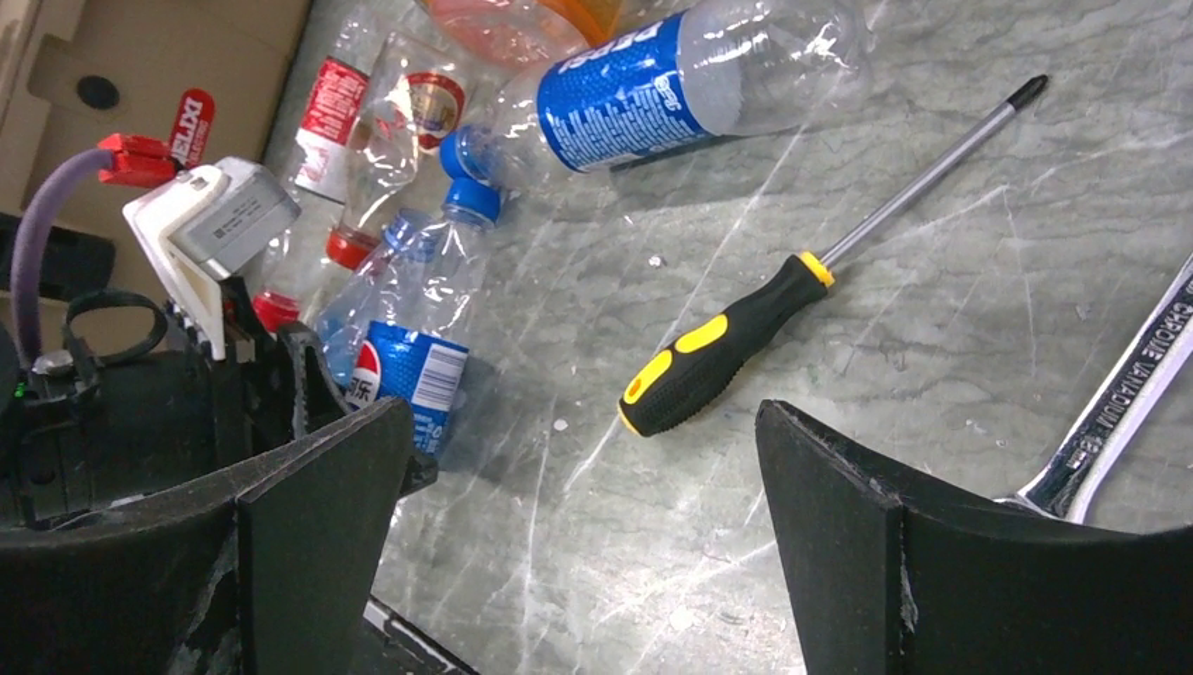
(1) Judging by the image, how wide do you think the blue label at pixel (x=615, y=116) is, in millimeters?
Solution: Just about 49 mm.
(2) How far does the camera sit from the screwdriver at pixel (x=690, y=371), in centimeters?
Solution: Close to 24.4 cm.
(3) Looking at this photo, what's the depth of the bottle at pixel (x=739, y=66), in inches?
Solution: It's roughly 9.3 in from the lens.
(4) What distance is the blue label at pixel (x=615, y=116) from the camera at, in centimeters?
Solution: Somewhere near 26.2 cm.
